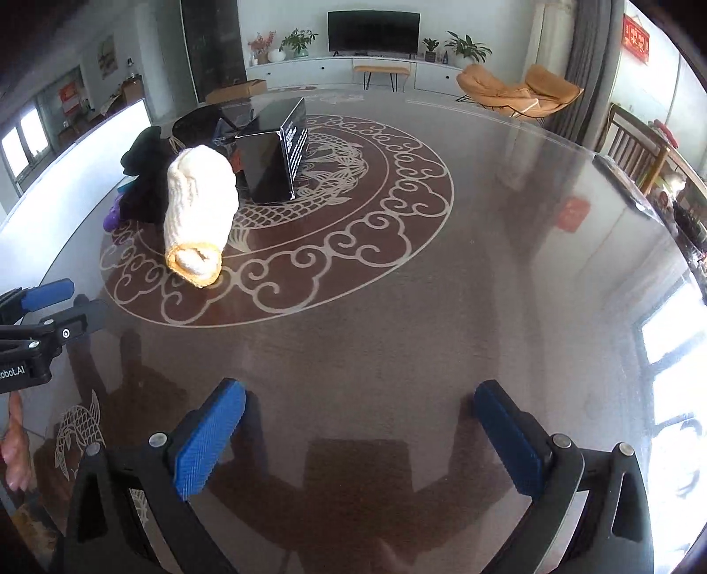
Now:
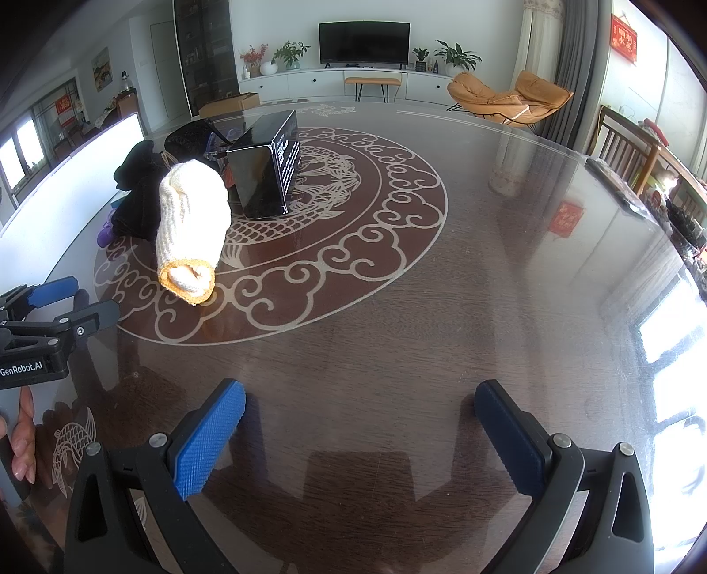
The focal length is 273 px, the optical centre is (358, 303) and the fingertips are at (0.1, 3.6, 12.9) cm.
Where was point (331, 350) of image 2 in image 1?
[335, 334]
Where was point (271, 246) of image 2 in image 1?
[277, 231]
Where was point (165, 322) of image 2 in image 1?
[171, 305]
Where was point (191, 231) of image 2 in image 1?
[199, 215]
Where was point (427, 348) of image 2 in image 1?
[428, 332]
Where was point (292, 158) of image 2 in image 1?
[300, 145]
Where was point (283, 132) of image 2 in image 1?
[292, 119]
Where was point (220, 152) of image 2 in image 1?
[228, 138]
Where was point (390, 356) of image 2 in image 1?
[390, 338]
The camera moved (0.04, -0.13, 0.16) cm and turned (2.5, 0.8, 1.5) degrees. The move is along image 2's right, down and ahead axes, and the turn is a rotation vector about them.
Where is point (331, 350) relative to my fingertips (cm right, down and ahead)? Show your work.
Same point in image 1: (335, 334)
Lens distortion: small
With the camera's turn undone = (335, 334) rotated by (-2.5, -0.8, -1.5) degrees = (332, 347)
Parallax in y = 347 - 350 = -3 px, too small to triangulate
Depth: about 12.6 cm
Right of the camera = (x - centre x) * depth / focal length = (331 - 358) * 12.6 / 273 = -1.2 cm
Down from the camera = (y - centre y) * depth / focal length = (350 - 303) * 12.6 / 273 = 2.2 cm
Offset = (right, down, depth) - fingertips = (-1.2, 2.2, 12.6) - (0.1, 3.6, 12.9) = (-1.3, -1.4, -0.3) cm
Between the fingers? maybe
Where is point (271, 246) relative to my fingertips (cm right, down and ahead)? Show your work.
Same point in image 1: (277, 231)
Lens distortion: small
With the camera's turn undone = (277, 231) rotated by (-2.5, -0.8, -1.5) degrees = (272, 245)
Parallax in x = 272 - 271 = 1 px, too small to triangulate
Depth: about 16.8 cm
Right of the camera: about -5.7 cm
Down from the camera: about -3.7 cm
Offset = (right, down, depth) - fingertips = (-5.7, -3.7, 16.8) - (0.1, 3.6, 12.9) = (-5.8, -7.3, 3.9) cm
Between the fingers? no
